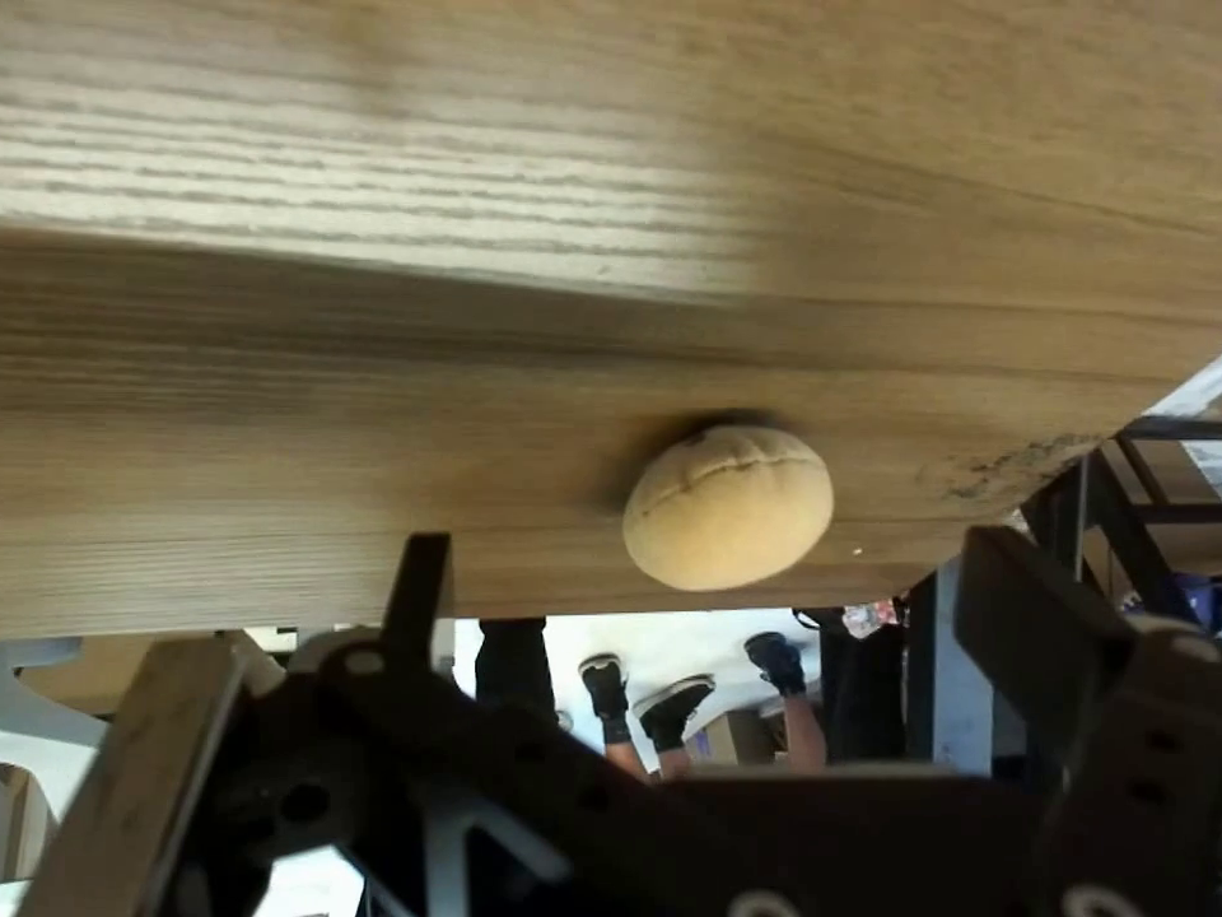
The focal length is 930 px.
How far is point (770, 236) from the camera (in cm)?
16.9
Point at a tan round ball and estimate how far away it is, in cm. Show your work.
Location: (732, 501)
Edge pixels: (626, 547), (825, 468)
Apparent span = sqrt((825 - 626)^2 + (547 - 468)^2) = 214 px
Actual span ≈ 4.8 cm
Distance = focal length * actual span / apparent span = 930 * 4.8 / 214 = 20.9 cm
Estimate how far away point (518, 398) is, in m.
0.196
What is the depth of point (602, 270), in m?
0.168
